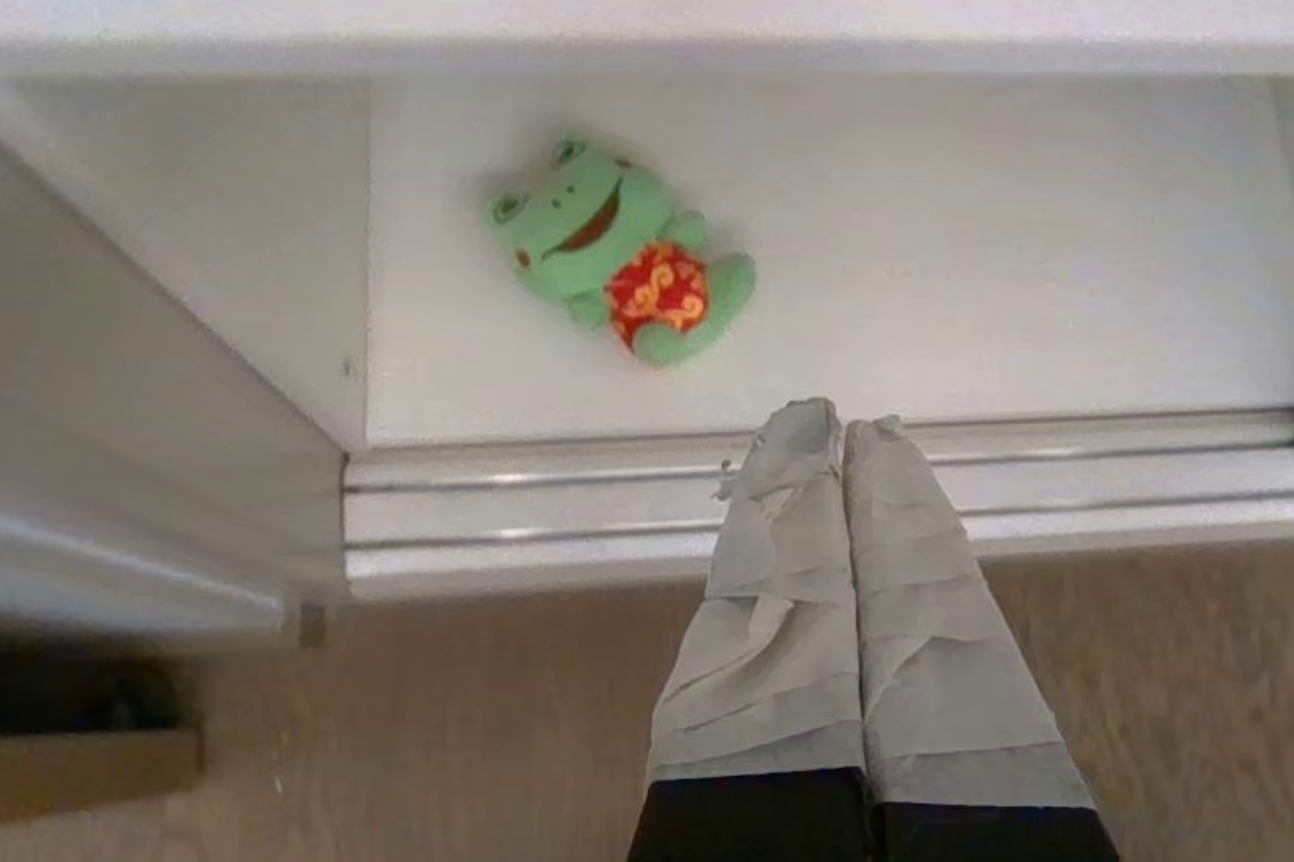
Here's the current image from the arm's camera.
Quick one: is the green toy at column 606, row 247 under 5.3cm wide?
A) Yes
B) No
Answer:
B) No
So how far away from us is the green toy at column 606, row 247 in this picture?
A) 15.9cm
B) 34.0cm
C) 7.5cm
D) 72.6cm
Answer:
D) 72.6cm
